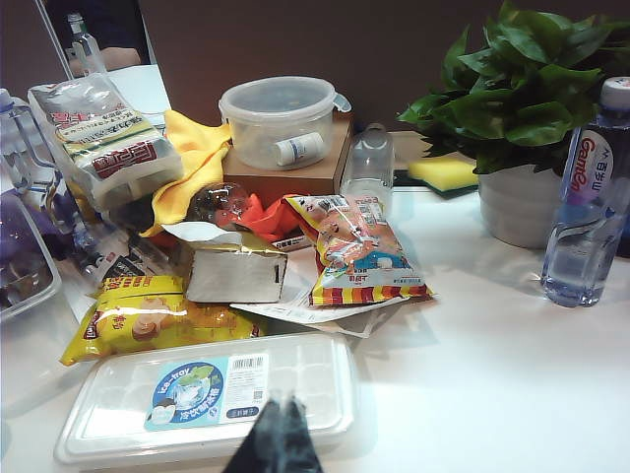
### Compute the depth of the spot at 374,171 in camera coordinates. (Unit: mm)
628

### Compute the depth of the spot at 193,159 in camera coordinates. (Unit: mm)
613

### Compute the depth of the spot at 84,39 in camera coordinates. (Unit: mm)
1403

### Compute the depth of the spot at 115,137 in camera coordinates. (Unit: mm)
554

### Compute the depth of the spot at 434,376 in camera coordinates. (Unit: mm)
429

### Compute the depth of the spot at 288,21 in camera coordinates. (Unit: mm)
728

